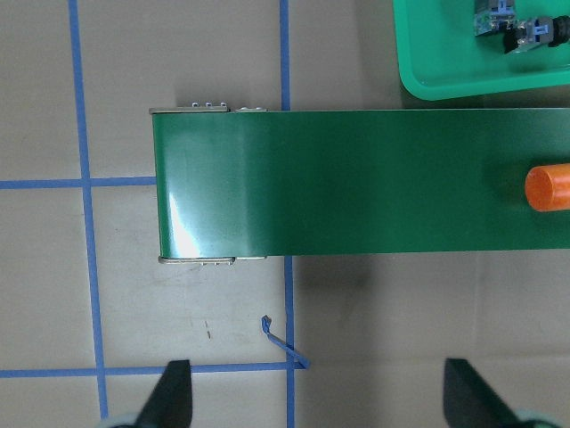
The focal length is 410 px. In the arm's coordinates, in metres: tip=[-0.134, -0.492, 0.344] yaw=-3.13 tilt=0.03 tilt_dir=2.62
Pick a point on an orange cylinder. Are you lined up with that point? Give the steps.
Orange cylinder: at (547, 185)
Spot straight below the gripper: (292, 239)
Error right in the image ≈ 0.255 m
Error up in the image ≈ 0.054 m
Image right, in the arm's axes = (cos(yaw), sin(yaw)) = (cos(-3.13), sin(-3.13)) = (-1.000, -0.012)
Image up, in the arm's axes = (-sin(yaw), cos(yaw)) = (0.012, -1.000)
Move = error right × image right + error up × image up = 0.255 × (-1.000, -0.012) + 0.054 × (0.012, -1.000) = (-0.254, -0.057) m
New position = tip + move = (-0.134, -0.492) + (-0.254, -0.057) = (-0.388, -0.549) m
Length of the move = √((-0.254)² + (-0.057)²) = 0.260 m
Lined up (within 0.02 m)? 0.260 ≥ 0.02, so no
